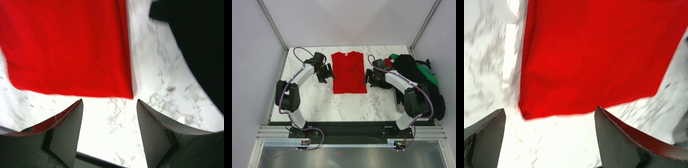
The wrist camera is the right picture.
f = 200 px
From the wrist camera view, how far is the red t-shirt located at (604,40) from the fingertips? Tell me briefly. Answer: The separation between the fingertips and the red t-shirt located at (604,40) measures 14.7 centimetres.
